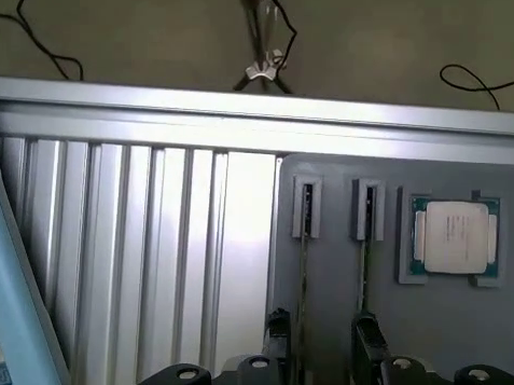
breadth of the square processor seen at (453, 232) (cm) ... 5.1
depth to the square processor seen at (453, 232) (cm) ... 24.8
